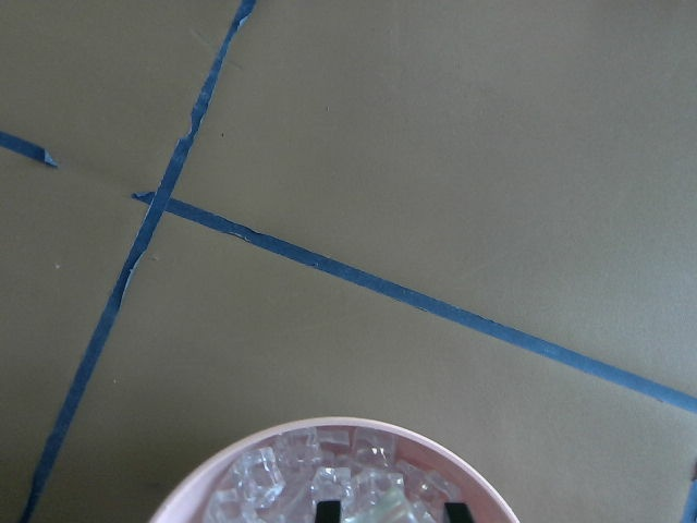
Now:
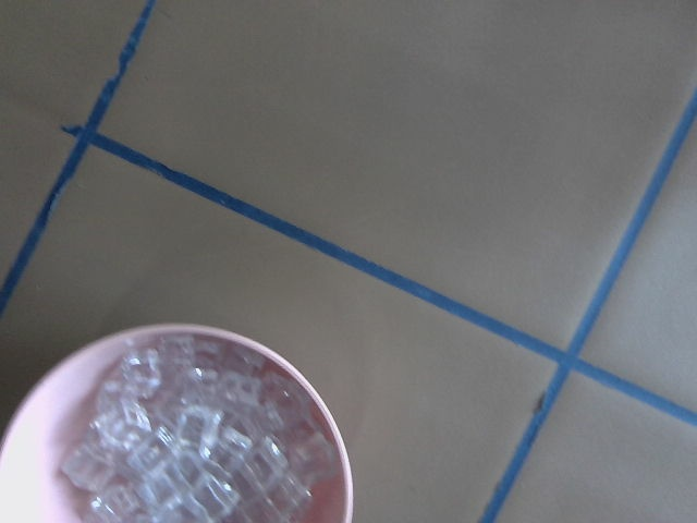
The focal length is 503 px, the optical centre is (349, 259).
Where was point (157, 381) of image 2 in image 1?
[279, 488]
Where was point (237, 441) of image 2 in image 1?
out of view
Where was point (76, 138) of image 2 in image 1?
[149, 206]
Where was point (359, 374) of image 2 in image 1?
[488, 450]
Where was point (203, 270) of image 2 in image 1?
[300, 344]
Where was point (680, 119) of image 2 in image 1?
out of view
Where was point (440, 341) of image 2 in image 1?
[575, 404]
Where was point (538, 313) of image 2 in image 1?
[679, 362]
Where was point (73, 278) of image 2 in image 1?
[152, 365]
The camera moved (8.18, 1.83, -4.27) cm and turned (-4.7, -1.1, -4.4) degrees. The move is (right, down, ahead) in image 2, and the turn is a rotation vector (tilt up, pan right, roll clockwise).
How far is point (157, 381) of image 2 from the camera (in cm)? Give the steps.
Match in image 1: (279, 488)
Lens distortion: small
Corrected for the turn = (279, 488) rotated by (4.7, 1.1, 4.4) degrees = (276, 434)
Shift in x = 276 − 157 = 119 px
Pixels from centre = 276 − 349 = -73 px
Depth = (focal length × move right − pixels from centre × move ahead) ÷ shift = (503 × 8.18 − (-73) × (-4.27)) ÷ 119 = (4114.54 − 311.71) ÷ 119 = 3802.83 ÷ 119 = 32.0 cm
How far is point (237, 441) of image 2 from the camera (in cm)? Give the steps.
Match in image 1: out of view, so can't triangulate
Depth by eye ≈ 32.0 cm
